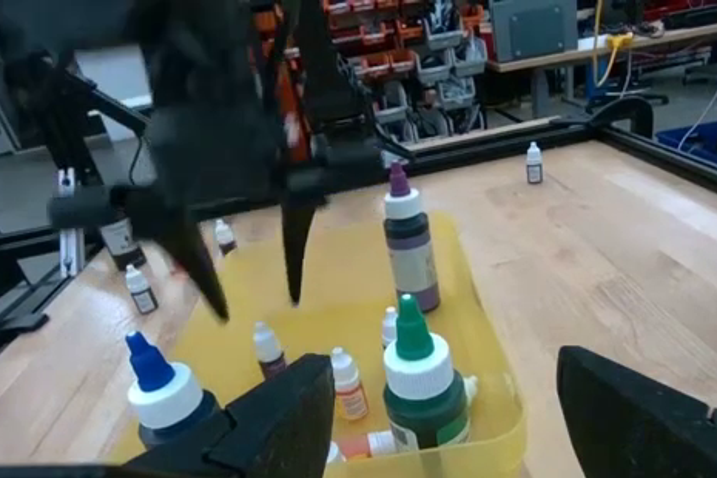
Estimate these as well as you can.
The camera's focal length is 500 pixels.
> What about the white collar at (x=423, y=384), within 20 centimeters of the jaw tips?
Yes
